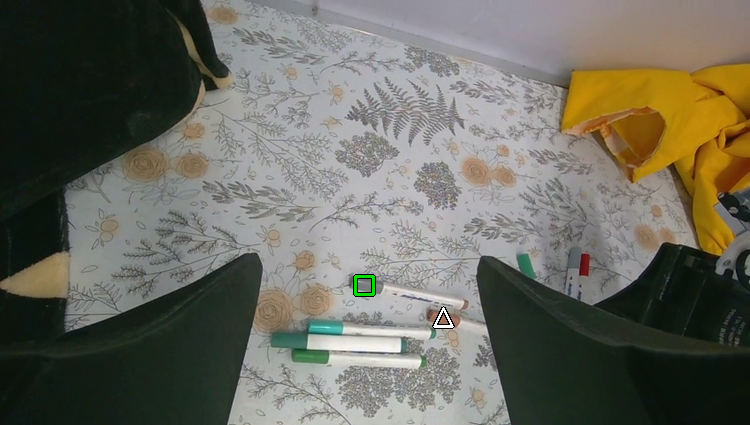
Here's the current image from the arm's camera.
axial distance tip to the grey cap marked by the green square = 0.101 metres
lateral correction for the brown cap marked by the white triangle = right
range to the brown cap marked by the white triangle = 0.374 metres
